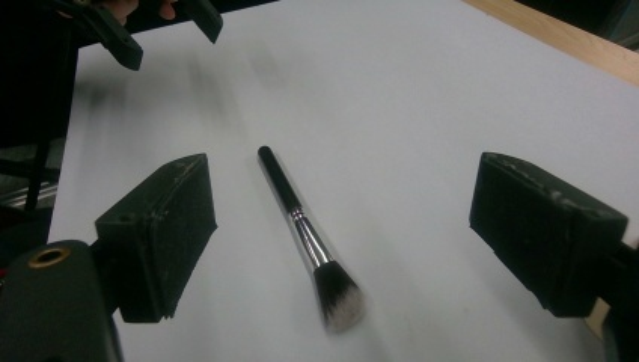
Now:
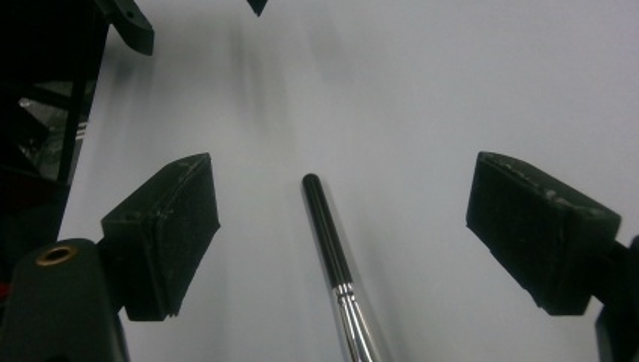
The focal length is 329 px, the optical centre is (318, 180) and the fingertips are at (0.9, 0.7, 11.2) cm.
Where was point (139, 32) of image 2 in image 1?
[131, 52]
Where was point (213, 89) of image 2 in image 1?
[179, 103]
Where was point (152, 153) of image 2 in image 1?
[133, 153]
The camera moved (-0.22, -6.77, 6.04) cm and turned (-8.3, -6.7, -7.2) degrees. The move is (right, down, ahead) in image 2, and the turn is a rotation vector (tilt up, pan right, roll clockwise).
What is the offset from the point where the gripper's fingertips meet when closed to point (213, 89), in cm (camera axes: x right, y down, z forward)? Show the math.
In image 1: (179, 103)
Lens distortion: small
Without the rotation = (179, 103) rotated by (8.3, 6.7, 7.2) degrees = (230, 40)
Shift in y = 40 - 89 = -49 px
Pixels from centre = 40 - 180 = -140 px
Depth = (focal length × move down - pixels from centre × move ahead) / shift = (329 × (-6.77) - (-140) × 6.04) / (-49) = (-2227.33 - (-845.6)) / (-49) = -1381.73 / (-49) = 28.2 cm
Right of the camera = (x - centre x) × depth / focal length = (213 - 318) × 28.2 / 329 = -9.0 cm
Down from the camera = (y - centre y) × depth / focal length = (89 - 180) × 28.2 / 329 = -7.8 cm
Offset = (right, down, depth) - fingertips = (-9.0, -7.8, 28.2) - (0.9, 0.7, 11.2) = (-9.9, -8.5, 17.0) cm
Would the fingertips close on that exact spot? no
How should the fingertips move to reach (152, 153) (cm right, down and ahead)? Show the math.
In image 1: (133, 153)
Lens distortion: small
Without the rotation = (133, 153) rotated by (8.3, 6.7, 7.2) degrees = (184, 87)
Shift in y = 87 - 153 = -66 px
Pixels from centre = 87 - 180 = -93 px
Depth = (focal length × move down - pixels from centre × move ahead) / shift = (329 × (-6.77) - (-93) × 6.04) / (-66) = (-2227.33 - (-561.72)) / (-66) = -1665.61 / (-66) = 25.2 cm
Right of the camera = (x - centre x) × depth / focal length = (152 - 318) × 25.2 / 329 = -12.7 cm
Down from the camera = (y - centre y) × depth / focal length = (153 - 180) × 25.2 / 329 = -2.1 cm
Offset = (right, down, depth) - fingertips = (-12.7, -2.1, 25.2) - (0.9, 0.7, 11.2) = (-13.6, -2.8, 14.0) cm
Would the fingertips close on that exact spot? no
